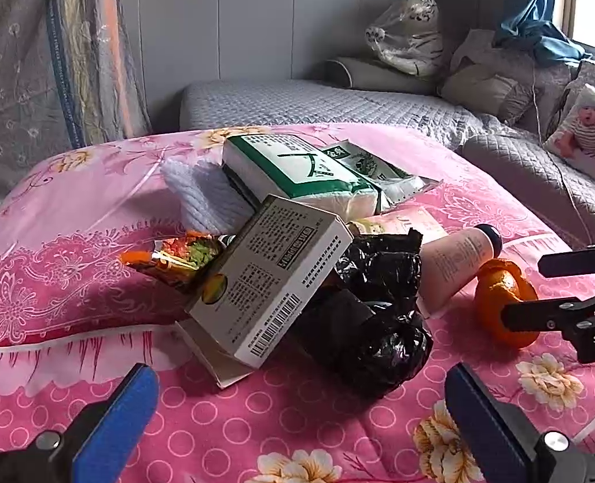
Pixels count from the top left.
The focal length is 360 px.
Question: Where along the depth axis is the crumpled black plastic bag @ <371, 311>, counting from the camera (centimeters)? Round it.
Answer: Around 19cm

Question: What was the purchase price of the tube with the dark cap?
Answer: The photo does not show what the tube cost, so its price cannot be determined.

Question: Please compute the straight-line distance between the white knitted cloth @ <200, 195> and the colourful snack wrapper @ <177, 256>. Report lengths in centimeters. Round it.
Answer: Around 11cm

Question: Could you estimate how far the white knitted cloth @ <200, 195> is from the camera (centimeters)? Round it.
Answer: Around 31cm

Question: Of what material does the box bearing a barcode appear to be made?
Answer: Cardboard

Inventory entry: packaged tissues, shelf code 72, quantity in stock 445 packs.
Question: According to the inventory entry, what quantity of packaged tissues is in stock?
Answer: 445 packs

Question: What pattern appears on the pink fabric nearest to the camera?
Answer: Circles and flowers

